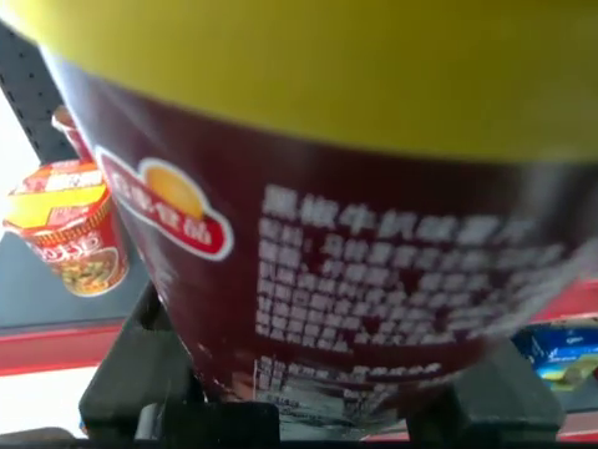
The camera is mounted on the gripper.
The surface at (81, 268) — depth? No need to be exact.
Somewhere near 33 cm.
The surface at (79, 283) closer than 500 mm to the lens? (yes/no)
yes
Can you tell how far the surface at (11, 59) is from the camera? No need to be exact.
I'd say 44 cm.
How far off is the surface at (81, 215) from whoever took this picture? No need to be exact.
Approximately 30 cm.
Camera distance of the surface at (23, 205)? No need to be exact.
The depth is 30 cm.
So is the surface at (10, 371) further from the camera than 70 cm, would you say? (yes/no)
no
